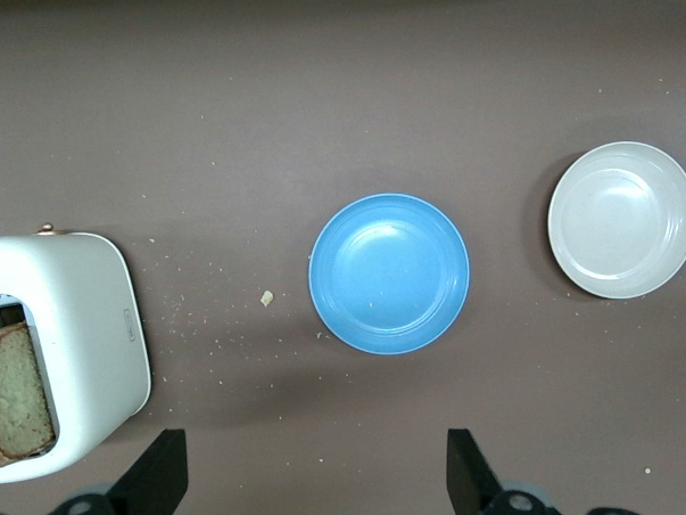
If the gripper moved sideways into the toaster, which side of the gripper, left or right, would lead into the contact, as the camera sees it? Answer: left
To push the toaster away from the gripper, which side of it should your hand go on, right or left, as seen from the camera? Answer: right
